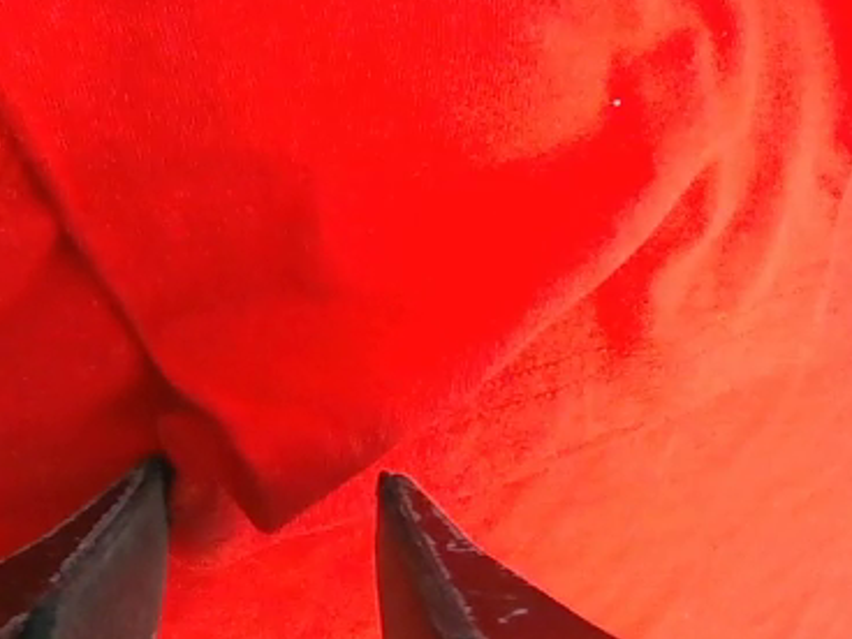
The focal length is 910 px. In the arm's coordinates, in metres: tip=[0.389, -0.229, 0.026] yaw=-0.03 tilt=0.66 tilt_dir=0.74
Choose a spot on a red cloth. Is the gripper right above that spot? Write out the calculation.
Red cloth: at (496, 96)
Going straight down, the gripper lands at: (270, 488)
Error right in the picture ≈ 0.042 m
Error up in the picture ≈ 0.059 m
Picture right, in the arm's axes = (cos(yaw), sin(yaw)) = (cos(-0.03), sin(-0.03)) = (1.000, -0.030)
Picture up, in the arm's axes = (-sin(yaw), cos(yaw)) = (0.030, 1.000)
Move = error right · picture right + error up · picture up = 0.042 · (1.000, -0.030) + 0.059 · (0.030, 1.000) = (0.044, 0.058) m
New position = tip + move = (0.389, -0.229) + (0.044, 0.058) = (0.433, -0.171) m
Distance to move = √(0.044² + 0.058²) = 0.073 m
Lined up (within 0.02 m)? 0.073 ≥ 0.02, so no
